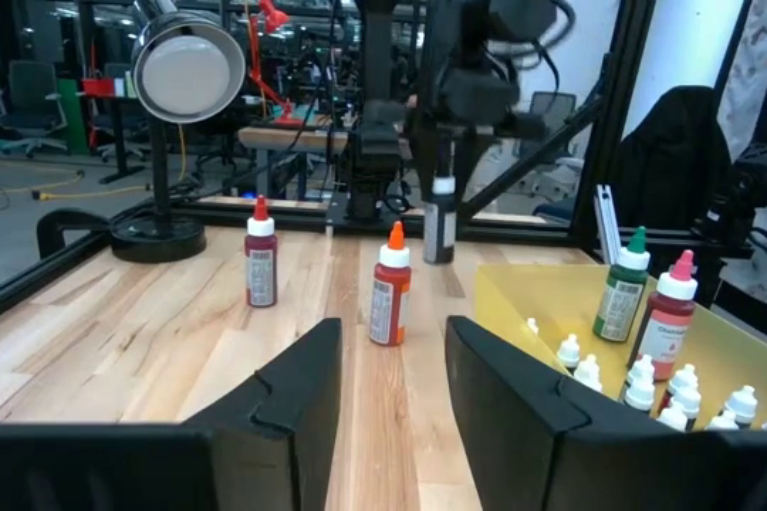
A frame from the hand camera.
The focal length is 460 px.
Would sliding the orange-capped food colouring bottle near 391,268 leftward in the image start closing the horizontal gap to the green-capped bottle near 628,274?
no
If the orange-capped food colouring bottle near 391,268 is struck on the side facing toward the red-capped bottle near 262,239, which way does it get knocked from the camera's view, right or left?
right
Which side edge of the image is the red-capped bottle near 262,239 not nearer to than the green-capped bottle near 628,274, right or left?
right
